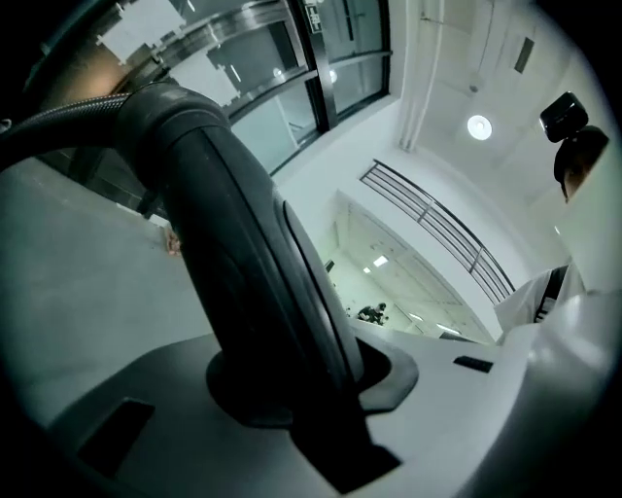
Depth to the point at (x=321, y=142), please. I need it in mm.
1916 mm.

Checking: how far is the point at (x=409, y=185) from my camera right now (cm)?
279.3 cm.

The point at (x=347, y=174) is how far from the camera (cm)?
270.1 cm.

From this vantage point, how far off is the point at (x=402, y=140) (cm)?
296.1 cm.

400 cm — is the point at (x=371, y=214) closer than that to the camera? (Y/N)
Y.

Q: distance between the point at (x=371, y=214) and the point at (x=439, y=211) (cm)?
156.0 cm.

